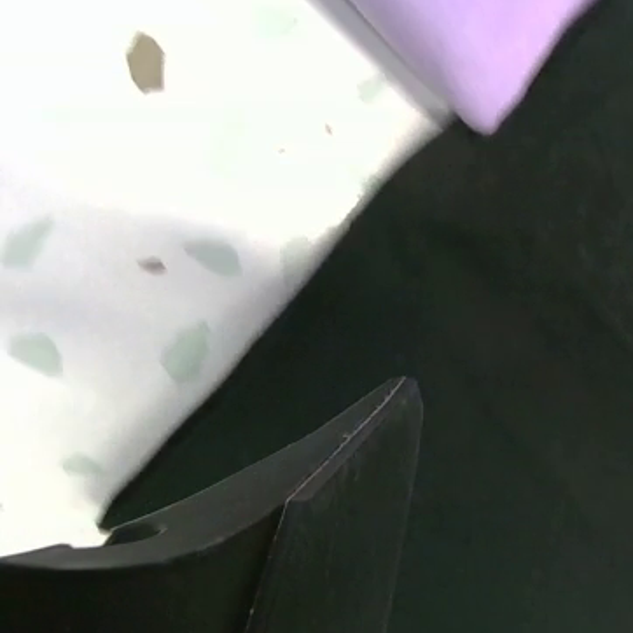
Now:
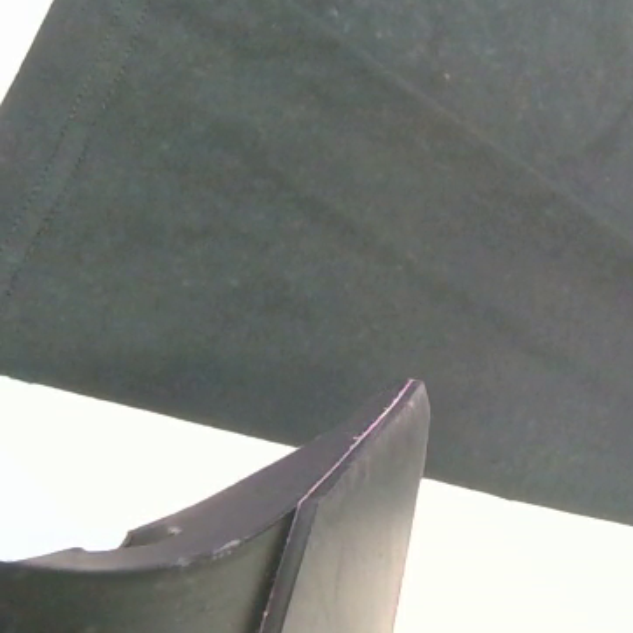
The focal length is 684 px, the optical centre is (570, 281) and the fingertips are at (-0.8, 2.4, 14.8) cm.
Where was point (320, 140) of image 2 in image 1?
[533, 373]
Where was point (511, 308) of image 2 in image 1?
out of view
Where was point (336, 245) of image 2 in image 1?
[515, 472]
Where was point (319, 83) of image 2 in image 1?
[547, 317]
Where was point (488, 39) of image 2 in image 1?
out of view
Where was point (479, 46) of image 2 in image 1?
out of view
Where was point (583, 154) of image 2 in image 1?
out of view
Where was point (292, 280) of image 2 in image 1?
[466, 505]
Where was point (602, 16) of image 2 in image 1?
out of view
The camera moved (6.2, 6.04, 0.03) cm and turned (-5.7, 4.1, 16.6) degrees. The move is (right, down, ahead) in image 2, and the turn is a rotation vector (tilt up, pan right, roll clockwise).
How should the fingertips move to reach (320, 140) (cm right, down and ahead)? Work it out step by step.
Same point in image 1: (533, 373)
Lens distortion: small
With the camera's turn undone = (533, 373) rotated by (5.7, -4.1, -16.6) degrees = (503, 319)
Shift in x = 503 - 320 = 183 px
Pixels from centre = 503 - 570 = -67 px
Depth = (focal length * move right - pixels from centre * move ahead) / shift = (684 * 6.2 - (-67) * 0.03) / 183 = (4240.8 - (-2.01)) / 183 = 4242.81 / 183 = 23.2 cm
Right of the camera = (x - centre x) * depth / focal length = (320 - 570) * 23.2 / 684 = -8.5 cm
Down from the camera = (y - centre y) * depth / focal length = (140 - 281) * 23.2 / 684 = -4.8 cm
Offset = (right, down, depth) - fingertips = (-8.5, -4.8, 23.2) - (-0.8, 2.4, 14.8) = (-7.7, -7.2, 8.4) cm
Between the fingers? no
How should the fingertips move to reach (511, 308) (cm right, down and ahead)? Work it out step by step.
Same point in image 1: out of view, so can't triangulate
Estimated depth ~ 28.6 cm
Right of the camera = (x - centre x) * depth / focal length = (511 - 570) * 28.6 / 684 = -2.5 cm
Down from the camera = (y - centre y) * depth / focal length = (308 - 281) * 28.6 / 684 = 1.1 cm
Offset = (right, down, depth) - fingertips = (-2.5, 1.1, 28.6) - (-0.8, 2.4, 14.8) = (-1.7, -1.3, 13.8) cm
Between the fingers? no
